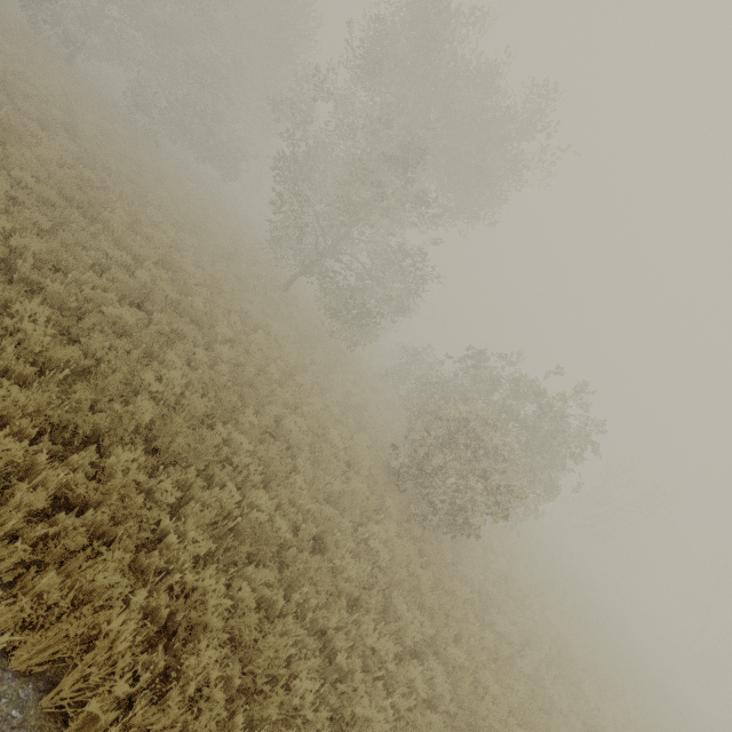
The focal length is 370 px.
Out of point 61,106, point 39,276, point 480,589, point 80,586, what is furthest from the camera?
point 61,106

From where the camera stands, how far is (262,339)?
12.5 metres

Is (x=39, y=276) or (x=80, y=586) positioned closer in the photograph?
(x=80, y=586)

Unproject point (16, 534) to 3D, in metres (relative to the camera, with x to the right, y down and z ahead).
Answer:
(-3.54, 1.71, 3.71)

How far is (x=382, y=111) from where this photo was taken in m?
17.5

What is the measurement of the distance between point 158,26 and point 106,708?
3328 centimetres

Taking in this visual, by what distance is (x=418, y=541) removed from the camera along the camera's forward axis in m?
10.8

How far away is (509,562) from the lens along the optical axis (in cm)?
1582

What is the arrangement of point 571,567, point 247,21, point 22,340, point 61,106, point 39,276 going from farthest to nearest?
1. point 571,567
2. point 247,21
3. point 61,106
4. point 39,276
5. point 22,340

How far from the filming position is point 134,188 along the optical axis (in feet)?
47.9

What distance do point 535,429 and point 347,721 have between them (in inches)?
497

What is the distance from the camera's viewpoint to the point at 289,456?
9.16 meters

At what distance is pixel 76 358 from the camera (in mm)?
5703

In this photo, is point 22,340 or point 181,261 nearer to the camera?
point 22,340

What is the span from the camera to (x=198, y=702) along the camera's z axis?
12.1 ft

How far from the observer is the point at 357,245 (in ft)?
82.9

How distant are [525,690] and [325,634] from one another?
6.36 metres

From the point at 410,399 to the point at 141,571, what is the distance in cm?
1731

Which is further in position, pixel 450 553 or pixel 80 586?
pixel 450 553

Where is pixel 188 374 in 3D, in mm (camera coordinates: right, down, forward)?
(-3888, 188, 8000)

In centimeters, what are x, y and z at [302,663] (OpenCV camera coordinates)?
(-84, 393, 483)

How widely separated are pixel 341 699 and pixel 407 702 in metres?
1.29
